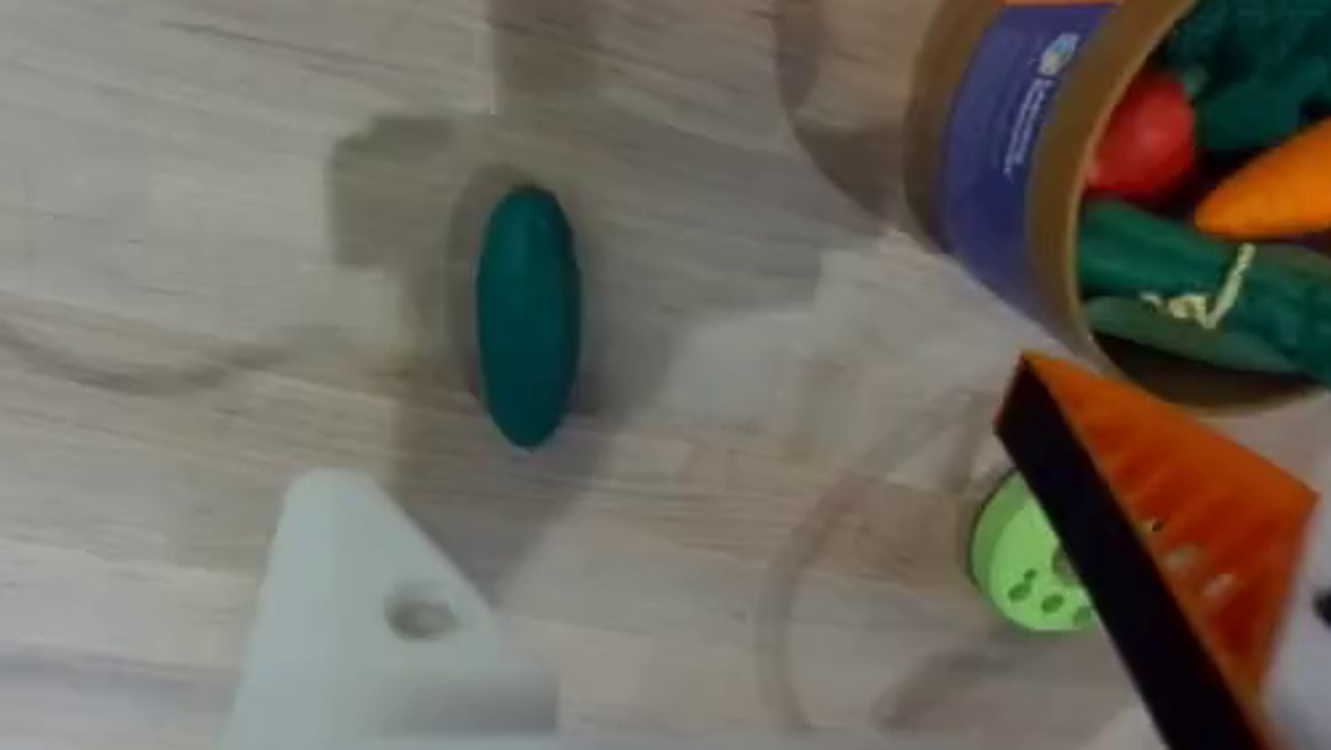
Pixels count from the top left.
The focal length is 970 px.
### Could a parallel gripper set to 53mm close around the dark green vegetable?
[1] No
[2] Yes
2

### The length of the dark green vegetable is what?
[1] 147mm
[2] 86mm
2

### Q: distance between the orange bucket located at [1038, 110] and the dark green vegetable located at [526, 313]?
[1] 154mm
[2] 282mm
1

### Identify whichever of the dark green vegetable and the orange bucket lies farther from the camera.
[1] the orange bucket
[2] the dark green vegetable
2

